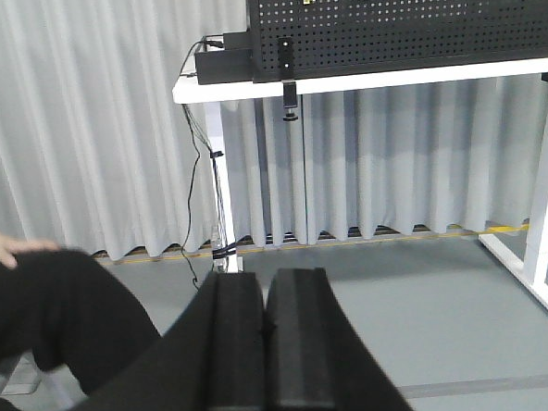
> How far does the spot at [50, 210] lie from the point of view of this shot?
1.915 m.
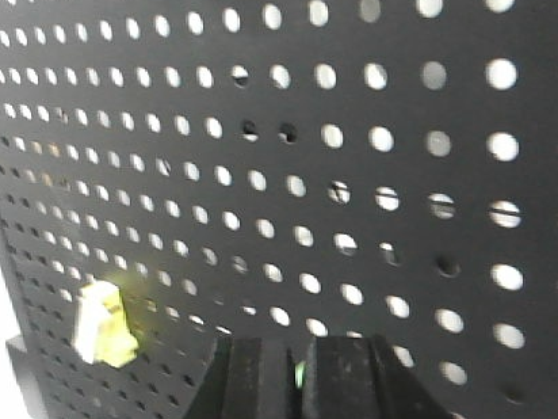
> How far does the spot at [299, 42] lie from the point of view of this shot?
0.186 m.
